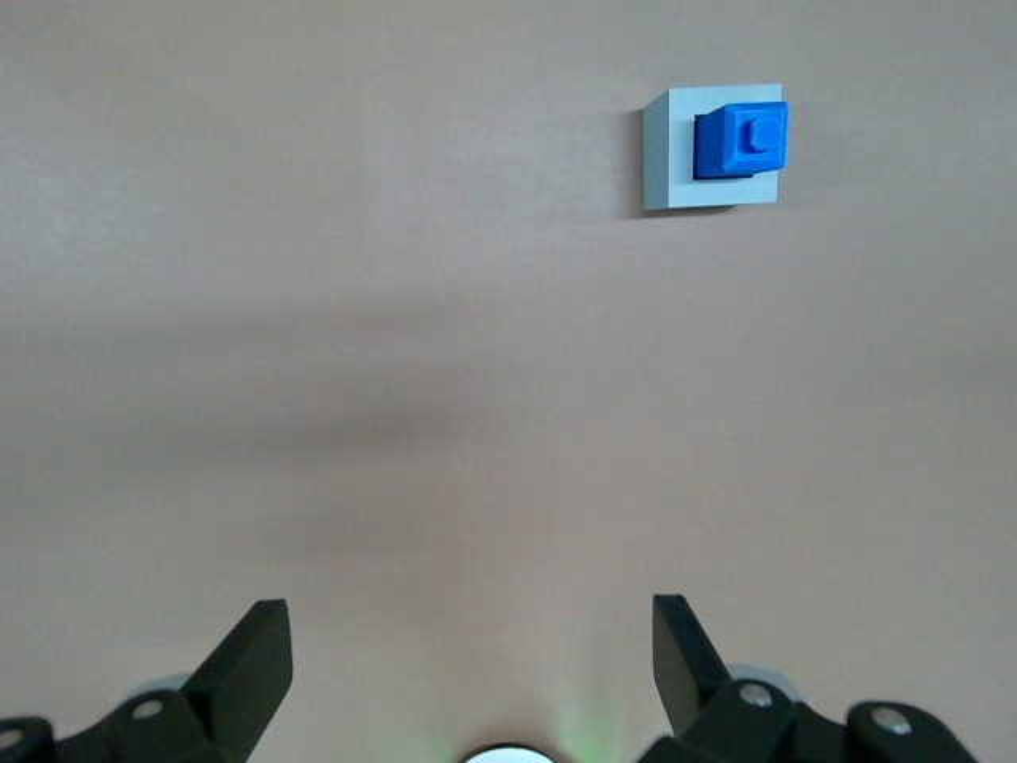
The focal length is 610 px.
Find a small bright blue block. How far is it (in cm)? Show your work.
Location: (742, 135)
Opposite edges: (695, 140), (785, 140)
Span in the image = 785 - 695 = 90 px
Physical span ≈ 7.1 cm
Distance from the camera = focal length × physical span / span in the image = 610 × 7.1 / 90 = 48.1 cm
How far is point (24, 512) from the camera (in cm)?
60.3
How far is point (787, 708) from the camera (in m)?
0.090
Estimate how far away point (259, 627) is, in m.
0.125
